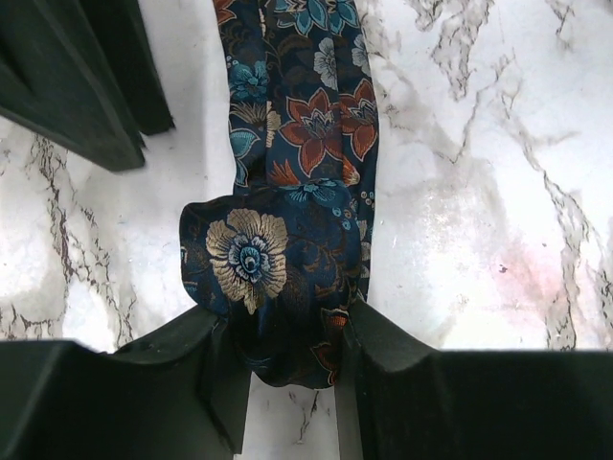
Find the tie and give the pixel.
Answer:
[312, 134]

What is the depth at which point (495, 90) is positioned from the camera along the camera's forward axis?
0.176m

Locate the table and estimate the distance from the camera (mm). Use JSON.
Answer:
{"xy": [479, 211], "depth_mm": 165}

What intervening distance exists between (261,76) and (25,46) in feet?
0.295

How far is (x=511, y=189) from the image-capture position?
166 mm

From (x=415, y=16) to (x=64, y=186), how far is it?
7.62 inches

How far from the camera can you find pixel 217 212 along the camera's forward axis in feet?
0.368

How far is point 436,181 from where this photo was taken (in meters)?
0.169

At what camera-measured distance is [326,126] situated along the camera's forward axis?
0.530ft

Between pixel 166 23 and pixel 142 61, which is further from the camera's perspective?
pixel 166 23

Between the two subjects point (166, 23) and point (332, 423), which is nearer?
point (332, 423)

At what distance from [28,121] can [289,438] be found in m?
0.148

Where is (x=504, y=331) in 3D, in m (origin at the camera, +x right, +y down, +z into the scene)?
(0.081, 0.040, 0.155)

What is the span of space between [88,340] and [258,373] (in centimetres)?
9.6

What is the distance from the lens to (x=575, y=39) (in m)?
0.178

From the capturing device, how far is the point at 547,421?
0.097 feet

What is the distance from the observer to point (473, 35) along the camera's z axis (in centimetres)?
18.2

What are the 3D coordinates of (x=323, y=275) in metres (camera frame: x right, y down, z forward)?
(0.004, 0.012, 0.112)

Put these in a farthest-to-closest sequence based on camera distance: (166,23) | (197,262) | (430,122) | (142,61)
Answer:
(166,23) → (430,122) → (142,61) → (197,262)
